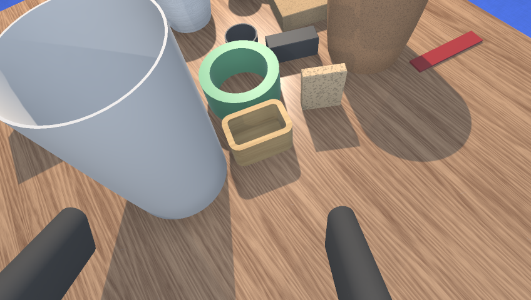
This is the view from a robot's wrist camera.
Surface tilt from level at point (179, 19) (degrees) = 82
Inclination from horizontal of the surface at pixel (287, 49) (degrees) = 90
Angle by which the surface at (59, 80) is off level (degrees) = 90
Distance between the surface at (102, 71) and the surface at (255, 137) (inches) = 7.3
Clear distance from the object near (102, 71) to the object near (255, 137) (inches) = 0.4
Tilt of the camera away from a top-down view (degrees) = 28
